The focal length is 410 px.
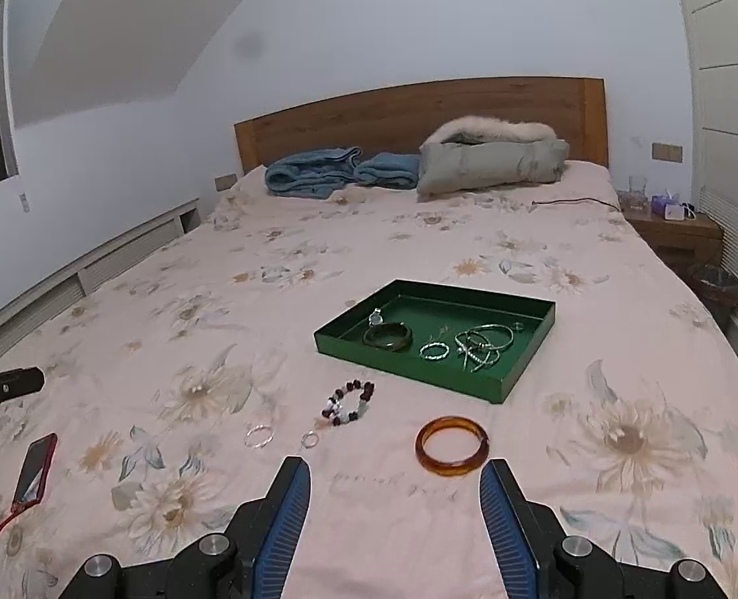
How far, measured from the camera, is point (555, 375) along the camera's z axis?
457 mm

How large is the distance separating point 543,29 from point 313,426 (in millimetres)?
1890

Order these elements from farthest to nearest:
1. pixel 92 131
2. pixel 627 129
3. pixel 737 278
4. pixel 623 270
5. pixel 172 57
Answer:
1. pixel 172 57
2. pixel 92 131
3. pixel 627 129
4. pixel 737 278
5. pixel 623 270

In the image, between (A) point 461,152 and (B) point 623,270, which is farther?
(A) point 461,152

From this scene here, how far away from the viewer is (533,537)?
0.071 meters

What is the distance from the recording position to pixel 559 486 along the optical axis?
0.310m

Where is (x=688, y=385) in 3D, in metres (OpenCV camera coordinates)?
(0.390, 0.091, 0.379)

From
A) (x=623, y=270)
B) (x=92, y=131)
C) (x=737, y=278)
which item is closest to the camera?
(x=623, y=270)

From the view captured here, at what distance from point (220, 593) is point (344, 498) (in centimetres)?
32.5

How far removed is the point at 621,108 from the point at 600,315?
4.908 ft

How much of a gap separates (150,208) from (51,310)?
834 mm

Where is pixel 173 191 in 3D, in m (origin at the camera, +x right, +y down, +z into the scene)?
(-1.189, -0.693, 2.240)

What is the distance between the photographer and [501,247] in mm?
917

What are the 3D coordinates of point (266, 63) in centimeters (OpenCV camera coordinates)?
(-56.1, -129.5, 190.4)

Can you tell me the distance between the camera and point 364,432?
0.437m

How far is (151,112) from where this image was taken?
1.999m

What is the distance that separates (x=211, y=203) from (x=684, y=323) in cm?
249.8

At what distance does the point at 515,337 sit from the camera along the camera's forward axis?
0.558 m

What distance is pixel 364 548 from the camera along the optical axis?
29.9cm

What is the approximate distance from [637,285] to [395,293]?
465 mm

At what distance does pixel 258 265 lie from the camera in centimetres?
108.8

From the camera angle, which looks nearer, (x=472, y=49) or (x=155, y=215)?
(x=472, y=49)

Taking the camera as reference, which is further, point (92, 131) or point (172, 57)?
point (172, 57)
